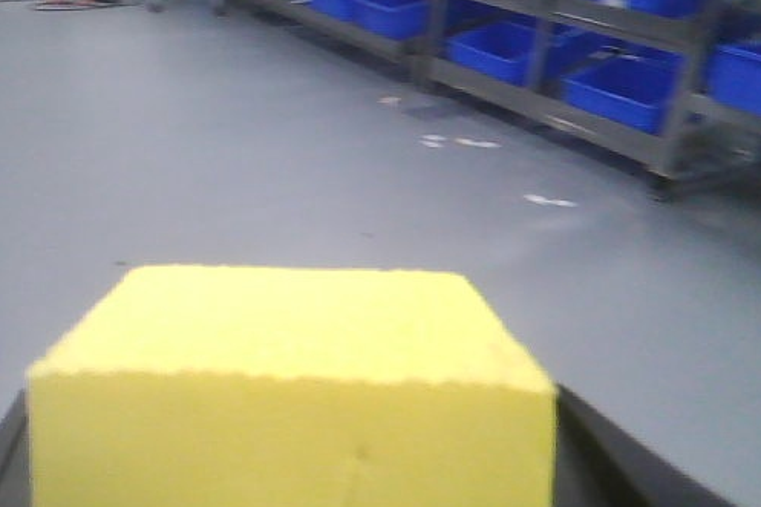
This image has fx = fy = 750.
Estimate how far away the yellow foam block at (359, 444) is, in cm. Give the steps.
Real span ≈ 5.3 cm
Opposite edges: (31, 444), (555, 444)
Apparent span = 555 - 31 = 524 px
Distance from the camera = focal length · real span / apparent span = 750 · 5.3 / 524 = 7.6 cm
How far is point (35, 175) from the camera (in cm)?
262.3
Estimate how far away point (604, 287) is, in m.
2.04
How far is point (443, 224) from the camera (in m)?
2.35
